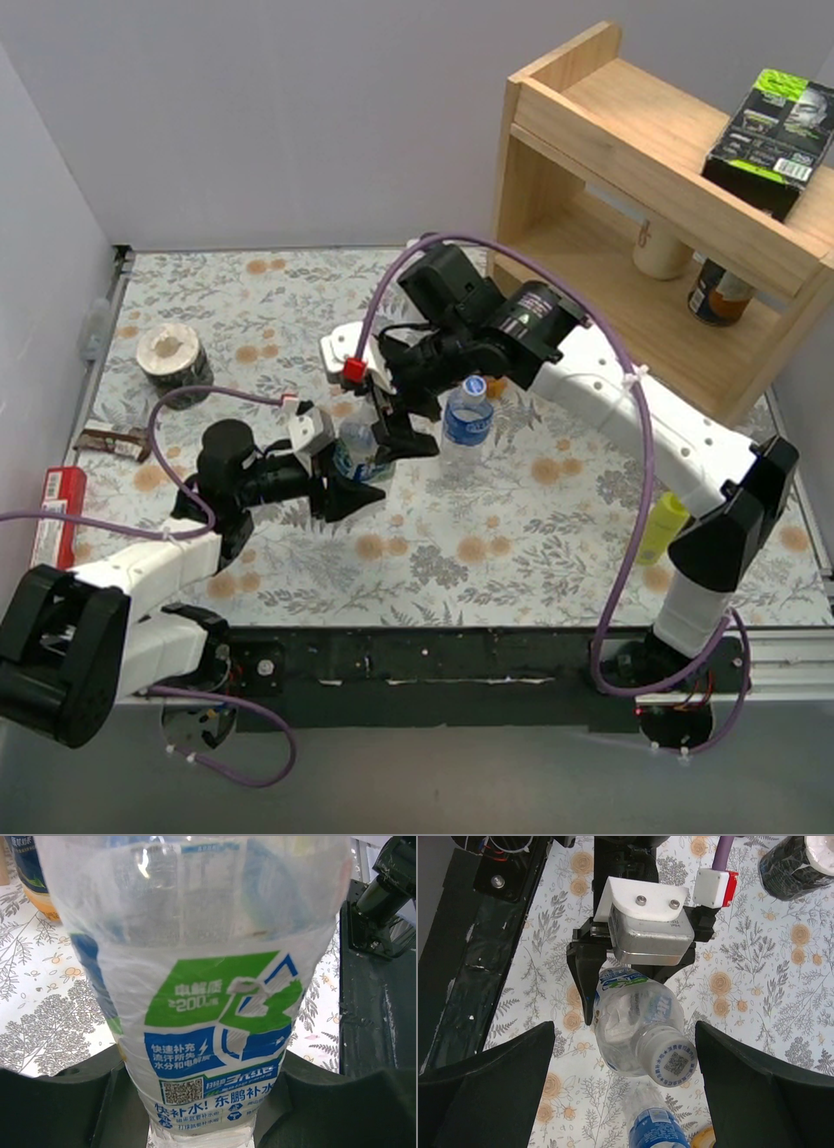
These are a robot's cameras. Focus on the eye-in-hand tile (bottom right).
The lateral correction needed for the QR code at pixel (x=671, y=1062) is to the right.
